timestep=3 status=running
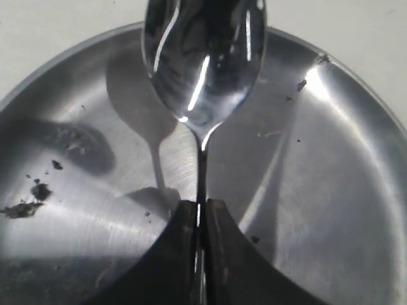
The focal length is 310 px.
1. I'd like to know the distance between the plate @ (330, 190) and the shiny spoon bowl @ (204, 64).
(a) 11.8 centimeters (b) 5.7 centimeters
a
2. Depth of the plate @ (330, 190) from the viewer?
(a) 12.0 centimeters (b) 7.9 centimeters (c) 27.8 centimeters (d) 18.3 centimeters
d
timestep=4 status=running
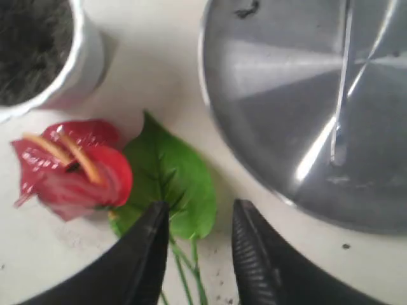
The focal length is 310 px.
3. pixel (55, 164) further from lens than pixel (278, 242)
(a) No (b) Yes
b
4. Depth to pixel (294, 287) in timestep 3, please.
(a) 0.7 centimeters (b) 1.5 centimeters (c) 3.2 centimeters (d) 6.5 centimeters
d
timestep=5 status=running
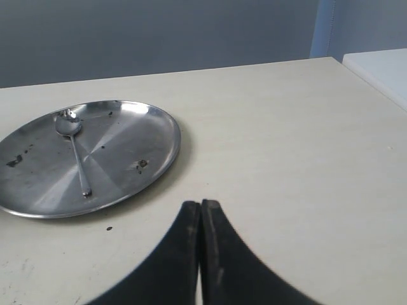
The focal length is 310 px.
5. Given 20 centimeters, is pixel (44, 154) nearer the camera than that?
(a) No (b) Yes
a
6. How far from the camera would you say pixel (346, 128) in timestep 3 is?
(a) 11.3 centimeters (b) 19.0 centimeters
b
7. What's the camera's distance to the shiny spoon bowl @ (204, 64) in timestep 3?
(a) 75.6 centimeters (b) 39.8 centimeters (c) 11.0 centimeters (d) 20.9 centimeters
c
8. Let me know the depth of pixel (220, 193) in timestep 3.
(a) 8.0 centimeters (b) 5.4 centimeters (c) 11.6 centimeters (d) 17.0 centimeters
d
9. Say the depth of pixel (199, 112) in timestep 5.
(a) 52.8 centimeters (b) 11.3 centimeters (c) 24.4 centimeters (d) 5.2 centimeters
a
